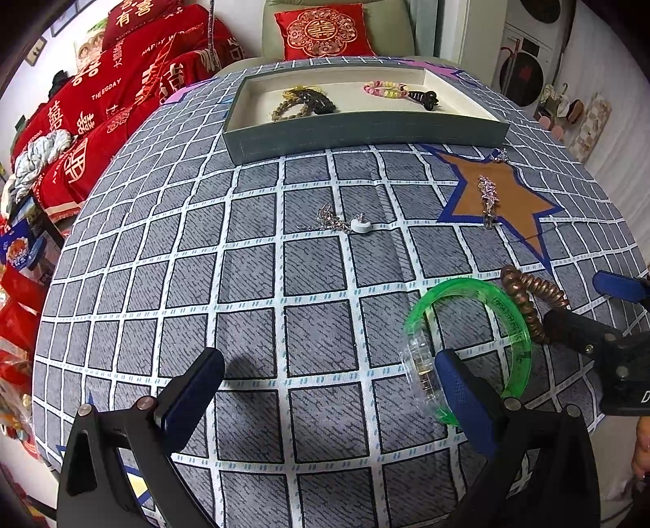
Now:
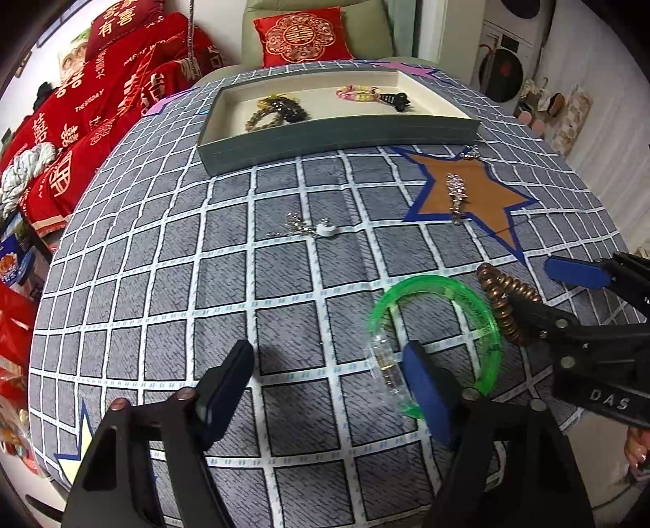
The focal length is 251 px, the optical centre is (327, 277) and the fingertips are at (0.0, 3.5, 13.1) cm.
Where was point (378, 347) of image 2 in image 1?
[416, 351]
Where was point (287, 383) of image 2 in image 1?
[317, 386]
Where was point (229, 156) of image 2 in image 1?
[256, 145]
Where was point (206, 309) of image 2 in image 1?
[229, 303]
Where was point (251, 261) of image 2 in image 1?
[280, 254]
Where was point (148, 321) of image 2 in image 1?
[164, 313]
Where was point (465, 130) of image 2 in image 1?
[494, 133]
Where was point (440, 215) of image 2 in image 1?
[472, 218]
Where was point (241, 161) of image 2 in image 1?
[268, 150]
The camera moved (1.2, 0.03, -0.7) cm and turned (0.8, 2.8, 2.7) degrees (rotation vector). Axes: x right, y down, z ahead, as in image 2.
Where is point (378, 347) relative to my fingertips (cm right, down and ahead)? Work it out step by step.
Match in image 1: (416, 351)
Lens distortion: too large to triangulate
Depth by eye: about 11.5 cm
Right of the camera = (x - centre x) * depth / focal length = (378 - 327) * 11.5 / 251 = 2.3 cm
Down from the camera = (y - centre y) * depth / focal length = (347 - 277) * 11.5 / 251 = 3.2 cm
Offset = (right, down, depth) - fingertips = (2.3, 3.2, 11.5) - (0.0, 3.5, 13.1) = (2.3, -0.3, -1.6) cm
Would closing now pinch that exact spot? maybe
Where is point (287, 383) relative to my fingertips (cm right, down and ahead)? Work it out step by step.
Match in image 1: (317, 386)
Lens distortion: too large to triangulate
Depth by eye: about 11.5 cm
Right of the camera: about -2.0 cm
Down from the camera: about 5.2 cm
Offset = (right, down, depth) - fingertips = (-2.0, 5.2, 11.5) - (0.0, 3.5, 13.1) = (-2.0, 1.7, -1.6) cm
Would closing now pinch that exact spot? maybe
